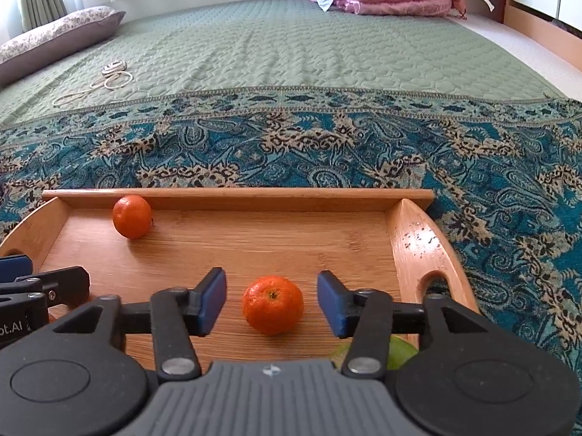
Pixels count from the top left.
| real distance the cloth at pixel x=319, y=148 to the tray at pixel x=413, y=242 | 0.156 m. |
| the mandarin at pixel x=273, y=305 - width | 0.037 m. |
